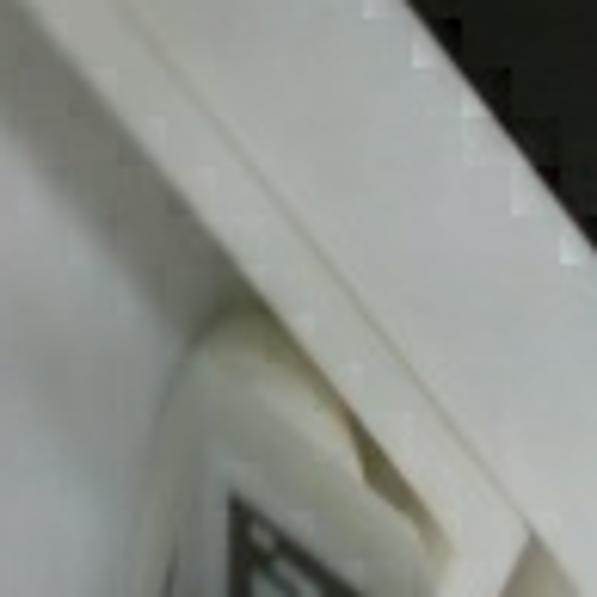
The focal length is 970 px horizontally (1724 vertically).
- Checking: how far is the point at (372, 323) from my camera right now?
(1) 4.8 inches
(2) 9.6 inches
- 1
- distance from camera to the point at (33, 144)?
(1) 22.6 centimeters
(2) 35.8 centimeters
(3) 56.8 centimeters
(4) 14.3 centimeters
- 4
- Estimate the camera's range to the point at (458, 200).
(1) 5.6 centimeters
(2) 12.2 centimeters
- 2
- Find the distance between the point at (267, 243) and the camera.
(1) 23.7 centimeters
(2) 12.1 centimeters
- 2
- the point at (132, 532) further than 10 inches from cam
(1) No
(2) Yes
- 1
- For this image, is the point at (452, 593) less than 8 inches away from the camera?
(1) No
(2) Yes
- 2
